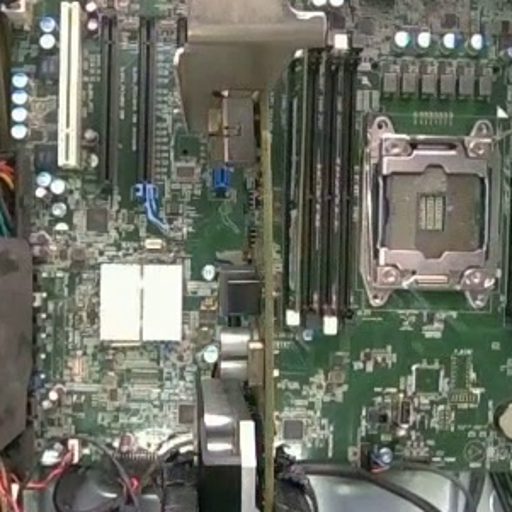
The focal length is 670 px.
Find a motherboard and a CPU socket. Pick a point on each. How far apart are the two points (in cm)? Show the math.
Motherboard: at (432, 237), depth ≈ 36.5 cm
CPU socket: at (429, 196), depth ≈ 36.5 cm
Offset in the image plane ≈ 2.2 cm
Depth offset = 36.5 − 36.5 = 0.0 cm
Straight-line distance = √(offset in the image plane² + depth offset²) = √(2.2² + 0.0²) = 2.2 cm
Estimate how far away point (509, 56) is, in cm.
36.0
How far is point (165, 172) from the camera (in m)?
0.365
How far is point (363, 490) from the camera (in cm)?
37.8
